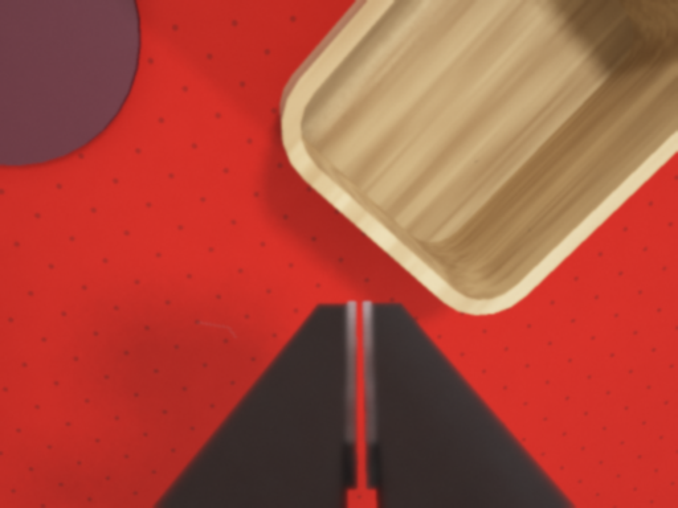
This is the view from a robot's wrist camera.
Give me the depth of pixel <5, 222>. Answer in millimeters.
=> 198 mm.
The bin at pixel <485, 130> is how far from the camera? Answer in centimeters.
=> 20.3 cm.
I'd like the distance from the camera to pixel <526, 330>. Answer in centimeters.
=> 23.6 cm.
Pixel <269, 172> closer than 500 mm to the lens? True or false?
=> True.
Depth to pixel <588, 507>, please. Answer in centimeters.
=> 27.4 cm.
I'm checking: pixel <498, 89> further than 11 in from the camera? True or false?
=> False.
